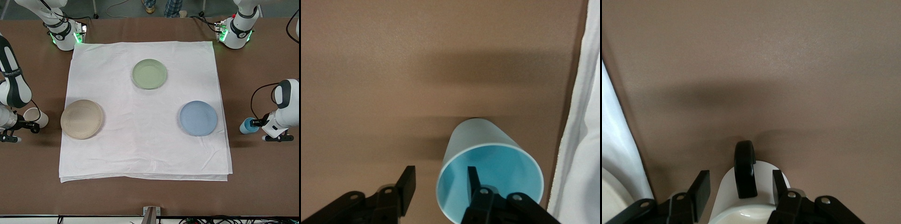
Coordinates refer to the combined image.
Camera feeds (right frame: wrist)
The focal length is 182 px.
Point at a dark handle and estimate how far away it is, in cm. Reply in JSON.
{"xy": [744, 168], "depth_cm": 15.0}
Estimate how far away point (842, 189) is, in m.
0.23
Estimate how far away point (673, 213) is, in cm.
9.4
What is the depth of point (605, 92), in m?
0.20
